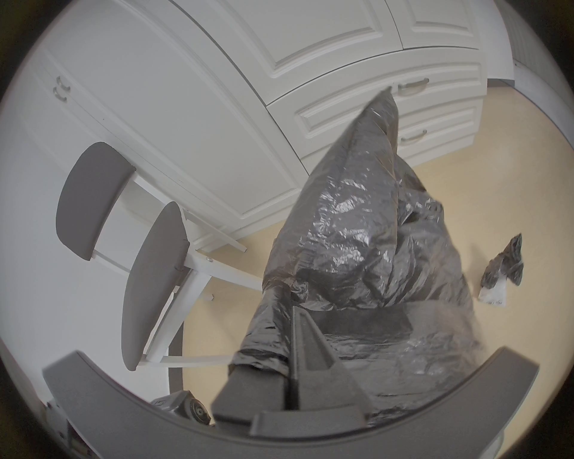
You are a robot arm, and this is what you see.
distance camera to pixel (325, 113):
34cm
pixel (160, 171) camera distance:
42cm
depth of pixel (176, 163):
41cm
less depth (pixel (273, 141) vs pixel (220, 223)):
pixel (273, 141)
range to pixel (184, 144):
37cm
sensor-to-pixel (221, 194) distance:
55cm
